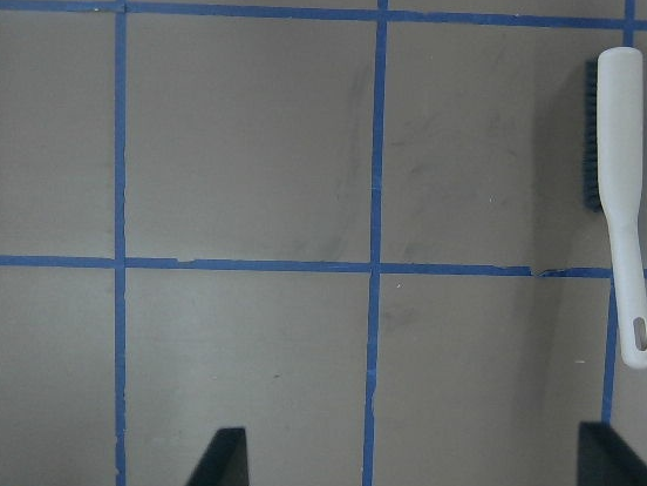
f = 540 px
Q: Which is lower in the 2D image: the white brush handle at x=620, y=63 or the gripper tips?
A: In the 2D image, the gripper tips appear lower than the white brush handle at x=620, y=63.
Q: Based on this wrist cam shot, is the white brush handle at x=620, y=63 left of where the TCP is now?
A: no
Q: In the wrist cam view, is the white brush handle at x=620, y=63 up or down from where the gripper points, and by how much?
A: A correction of 185 mm up.
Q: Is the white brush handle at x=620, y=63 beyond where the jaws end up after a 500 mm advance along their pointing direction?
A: no
